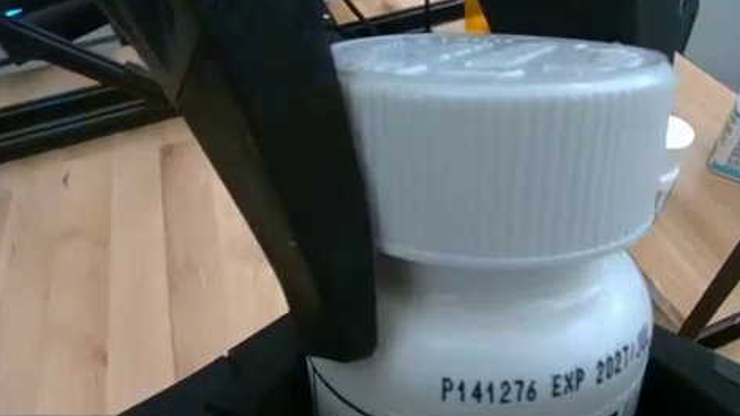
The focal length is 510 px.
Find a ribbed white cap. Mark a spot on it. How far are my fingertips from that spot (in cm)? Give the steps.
Where the fingertips would meet: pixel (460, 309), depth ≈ 10.9 cm
Ribbed white cap: pixel (511, 124), depth ≈ 4.8 cm
Ahead = object depth - fingertip depth = 4.8 - 10.9 = -6.1 cm
Right of the fingertips ≈ -0.1 cm
Down from the fingertips ≈ -2.8 cm
Straight-line distance = √(ahead² + right² + down²) = √((-6.1)² + (-0.1)² + (-2.8)²) = 6.7 cm
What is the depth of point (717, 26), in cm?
216.4
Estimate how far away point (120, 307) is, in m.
0.395
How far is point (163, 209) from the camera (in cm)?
46.1
